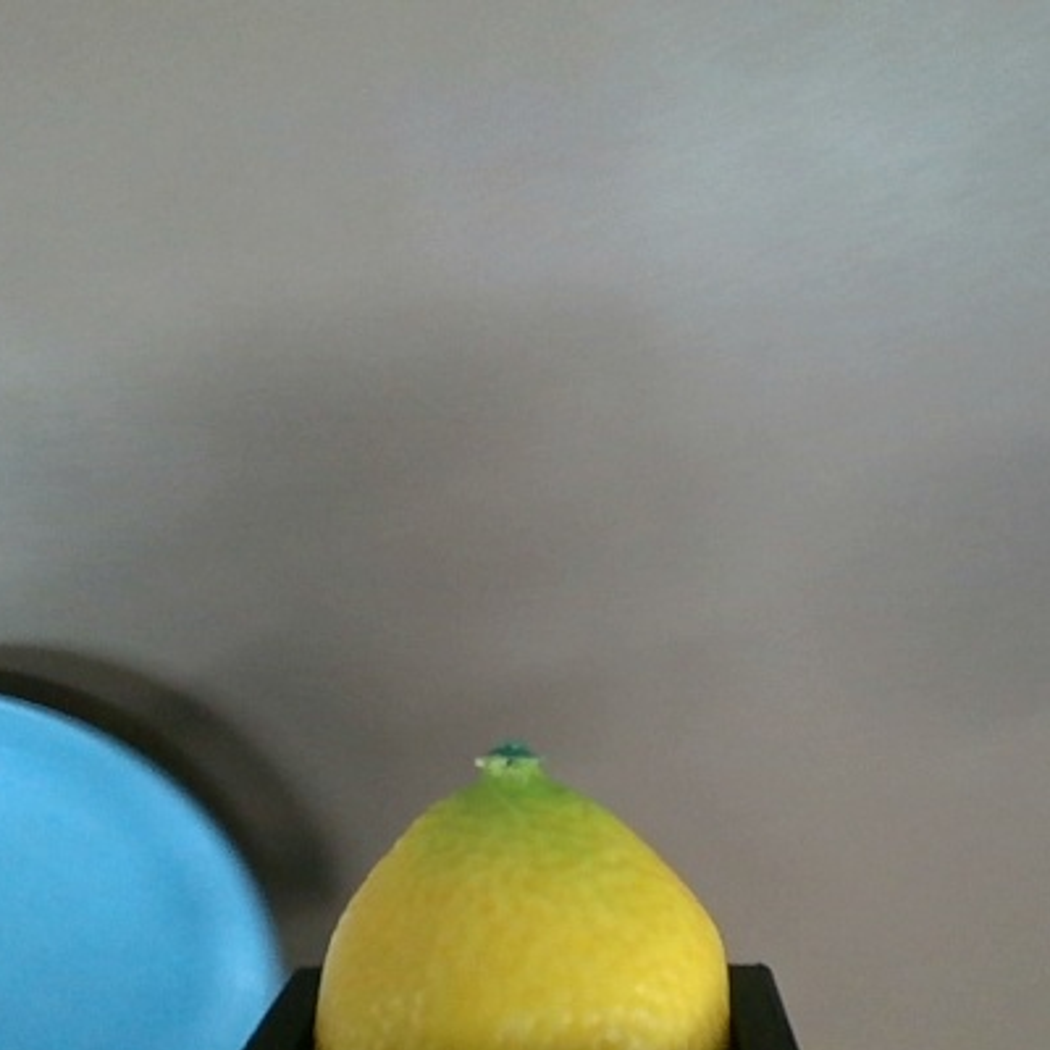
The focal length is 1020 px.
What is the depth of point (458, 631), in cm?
31.8
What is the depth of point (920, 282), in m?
0.286
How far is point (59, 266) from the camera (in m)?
0.283
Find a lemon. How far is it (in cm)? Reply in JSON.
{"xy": [521, 1025], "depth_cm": 12.3}
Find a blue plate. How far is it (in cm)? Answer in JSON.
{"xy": [11, 933], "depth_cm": 34.4}
